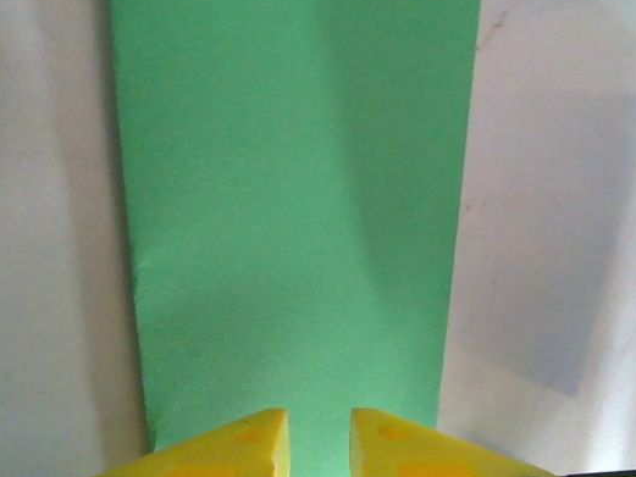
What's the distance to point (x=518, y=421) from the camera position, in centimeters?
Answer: 21.1 cm.
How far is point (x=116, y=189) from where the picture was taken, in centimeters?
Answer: 7.6 cm.
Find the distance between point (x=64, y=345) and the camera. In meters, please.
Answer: 0.075 m.
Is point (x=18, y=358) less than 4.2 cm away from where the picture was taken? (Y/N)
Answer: N.
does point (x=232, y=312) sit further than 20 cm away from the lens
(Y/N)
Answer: N.
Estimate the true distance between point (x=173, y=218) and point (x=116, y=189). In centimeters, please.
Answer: 1.1 cm.
